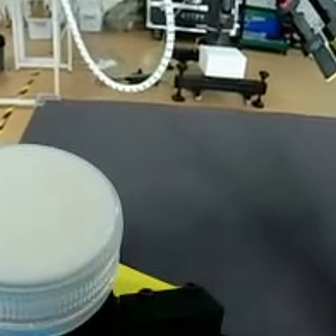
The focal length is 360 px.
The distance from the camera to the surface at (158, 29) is 3.6 meters.
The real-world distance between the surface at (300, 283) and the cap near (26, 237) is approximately 0.3 meters.
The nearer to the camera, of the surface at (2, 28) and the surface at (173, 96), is the surface at (173, 96).
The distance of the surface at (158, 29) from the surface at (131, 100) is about 1.6 meters.
